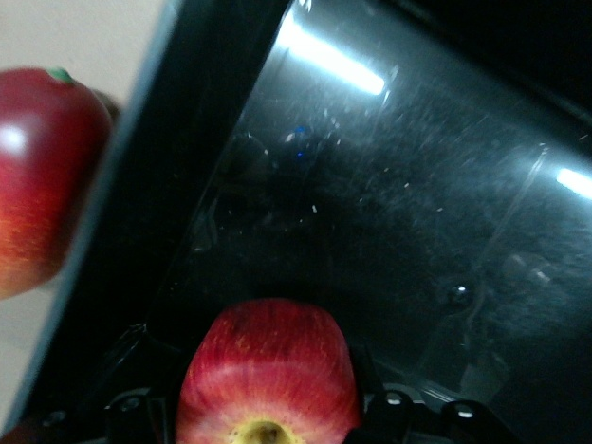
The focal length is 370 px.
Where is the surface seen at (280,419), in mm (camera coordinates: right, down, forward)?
(-5, 61, 112)

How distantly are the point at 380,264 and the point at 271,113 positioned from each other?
0.10m

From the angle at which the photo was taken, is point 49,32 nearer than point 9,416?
No

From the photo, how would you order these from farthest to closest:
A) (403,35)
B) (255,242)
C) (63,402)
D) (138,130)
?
(255,242) > (403,35) > (63,402) > (138,130)

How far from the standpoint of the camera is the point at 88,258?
0.345 ft

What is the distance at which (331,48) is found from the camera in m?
0.17

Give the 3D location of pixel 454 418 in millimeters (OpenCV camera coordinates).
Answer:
(44, 54, 100)

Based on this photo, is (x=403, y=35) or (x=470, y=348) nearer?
(x=403, y=35)

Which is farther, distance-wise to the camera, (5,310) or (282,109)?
(5,310)

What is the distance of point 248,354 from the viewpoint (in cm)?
11.6

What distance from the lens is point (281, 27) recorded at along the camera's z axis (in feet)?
0.55

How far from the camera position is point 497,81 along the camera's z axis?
17.4 centimetres

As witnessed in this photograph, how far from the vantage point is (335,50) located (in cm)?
17.1

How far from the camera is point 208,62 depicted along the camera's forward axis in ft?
0.39

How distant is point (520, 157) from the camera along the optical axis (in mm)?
183

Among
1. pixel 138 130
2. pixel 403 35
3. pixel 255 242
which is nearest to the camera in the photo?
pixel 138 130

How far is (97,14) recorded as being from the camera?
171 millimetres

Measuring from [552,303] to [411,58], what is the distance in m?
0.16

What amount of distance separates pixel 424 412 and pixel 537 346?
0.15 meters

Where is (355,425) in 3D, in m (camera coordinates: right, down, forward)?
(0.019, 0.066, 0.117)

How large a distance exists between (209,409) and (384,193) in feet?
0.42

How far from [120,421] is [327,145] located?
14.1 centimetres

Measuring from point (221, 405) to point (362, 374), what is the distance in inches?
1.97
